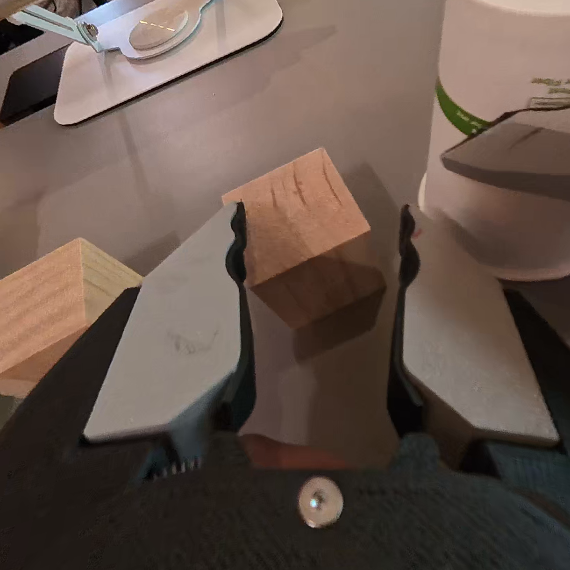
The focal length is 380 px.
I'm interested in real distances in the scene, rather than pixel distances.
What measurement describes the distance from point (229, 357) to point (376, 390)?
0.10 metres

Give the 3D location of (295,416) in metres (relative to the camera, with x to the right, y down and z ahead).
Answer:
(0.007, 0.054, 0.168)

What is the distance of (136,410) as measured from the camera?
71 millimetres

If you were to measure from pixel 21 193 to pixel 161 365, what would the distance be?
1.030 ft

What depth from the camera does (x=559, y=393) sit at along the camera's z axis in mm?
65

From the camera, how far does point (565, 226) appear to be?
0.12 metres

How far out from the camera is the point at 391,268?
0.18 meters

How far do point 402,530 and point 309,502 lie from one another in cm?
1.3

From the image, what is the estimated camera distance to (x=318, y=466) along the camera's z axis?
0.511ft

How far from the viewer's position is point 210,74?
0.30m

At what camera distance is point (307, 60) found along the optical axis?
0.883ft

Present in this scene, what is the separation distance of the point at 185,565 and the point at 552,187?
3.91 inches

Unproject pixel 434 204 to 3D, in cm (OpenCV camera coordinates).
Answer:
(7.0, -3.7, 16.2)

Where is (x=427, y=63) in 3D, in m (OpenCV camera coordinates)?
(0.096, -0.148, 0.225)

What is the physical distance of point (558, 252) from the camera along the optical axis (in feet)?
0.45

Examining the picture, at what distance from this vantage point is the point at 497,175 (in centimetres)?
9.3
